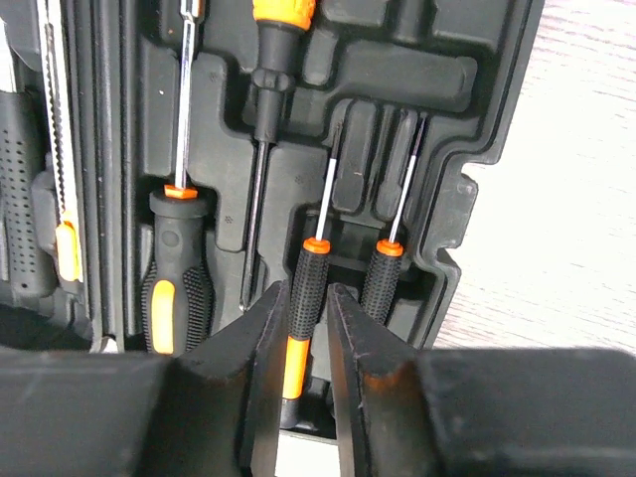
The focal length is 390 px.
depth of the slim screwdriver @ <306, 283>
169 mm
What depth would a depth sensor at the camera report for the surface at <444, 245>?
148 mm
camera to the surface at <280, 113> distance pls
153 mm
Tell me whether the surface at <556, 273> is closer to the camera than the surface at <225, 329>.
no
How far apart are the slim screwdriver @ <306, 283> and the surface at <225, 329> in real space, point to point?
76 mm
